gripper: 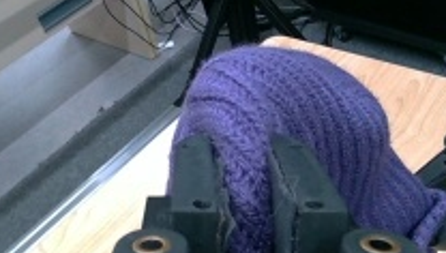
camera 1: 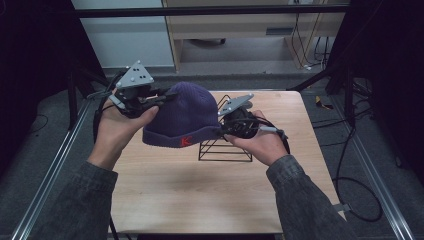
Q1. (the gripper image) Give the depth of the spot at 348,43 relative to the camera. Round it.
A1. 177 centimeters

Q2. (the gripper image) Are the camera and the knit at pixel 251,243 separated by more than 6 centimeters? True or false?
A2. True

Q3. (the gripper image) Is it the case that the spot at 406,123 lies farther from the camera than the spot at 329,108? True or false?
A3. True

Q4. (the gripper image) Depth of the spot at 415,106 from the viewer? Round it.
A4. 60 centimeters

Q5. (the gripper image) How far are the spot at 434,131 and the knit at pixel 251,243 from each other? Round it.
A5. 53 centimeters

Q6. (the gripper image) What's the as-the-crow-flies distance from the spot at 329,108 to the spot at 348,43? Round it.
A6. 173 centimeters

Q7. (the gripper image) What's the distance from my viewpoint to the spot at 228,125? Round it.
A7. 11 centimeters

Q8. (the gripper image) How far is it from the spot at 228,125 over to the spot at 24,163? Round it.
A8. 157 centimeters

